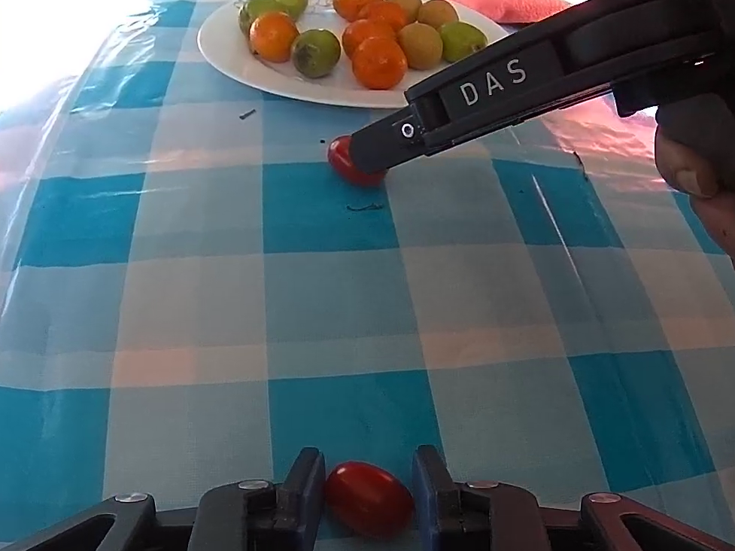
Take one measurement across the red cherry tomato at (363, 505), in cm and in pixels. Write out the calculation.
True span ≈ 1.9 cm
Edge pixels: (349, 527), (387, 471)
Span in the image = √((387 − 349)² + (527 − 471)²) = 68 px
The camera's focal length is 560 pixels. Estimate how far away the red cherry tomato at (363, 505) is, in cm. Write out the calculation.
Distance = focal length × true span ÷ span in the image = 560 × 1.9 ÷ 68 = 15.6 cm
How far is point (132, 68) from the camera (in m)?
0.301
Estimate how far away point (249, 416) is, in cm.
18.2
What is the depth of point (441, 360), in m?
0.204
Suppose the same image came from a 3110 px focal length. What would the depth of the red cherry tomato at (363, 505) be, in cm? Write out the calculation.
Distance = focal length × true span ÷ span in the image = 3110 × 1.9 ÷ 68 = 86.9 cm
